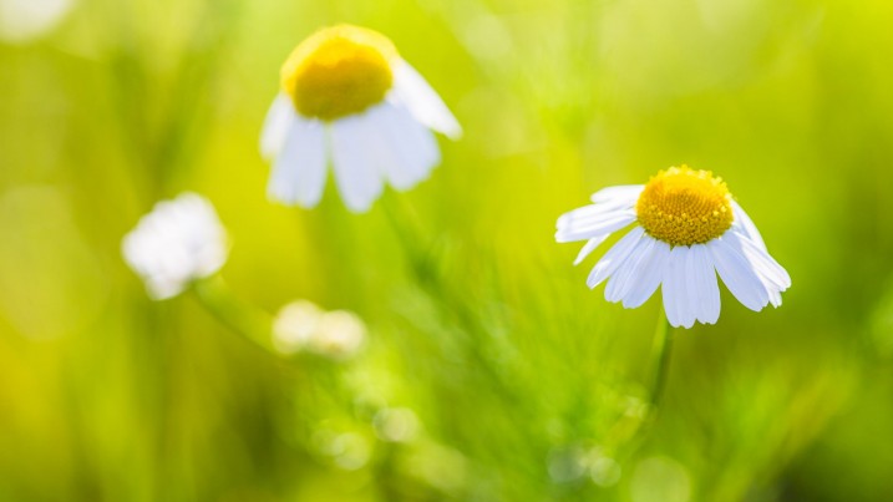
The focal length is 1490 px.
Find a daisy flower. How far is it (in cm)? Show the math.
Pixel: (675, 246)
Opposite edges: (563, 216), (790, 278)
Span in pixels = sqrt((790 - 563)^2 + (278 - 216)^2) = 235 px
Real span ≈ 1.8 cm
Depth = focal length * real span / span in pixels = 1490 * 1.8 / 235 = 11.4 cm
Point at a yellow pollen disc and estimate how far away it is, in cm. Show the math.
Pixel: (339, 71)
Opposite edges: (285, 91), (396, 50)
Span in pixels = sqrt((396 - 285)^2 + (91 - 50)^2) = 118 px
Real span ≈ 1.0 cm
Depth = focal length * real span / span in pixels = 1490 * 1.0 / 118 = 12.6 cm
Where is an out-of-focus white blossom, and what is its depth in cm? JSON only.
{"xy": [176, 244], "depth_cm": 14.0}
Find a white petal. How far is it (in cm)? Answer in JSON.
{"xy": [355, 163], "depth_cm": 12.5}
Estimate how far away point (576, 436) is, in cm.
13.4
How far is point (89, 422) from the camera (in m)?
0.175
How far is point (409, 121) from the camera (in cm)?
12.7
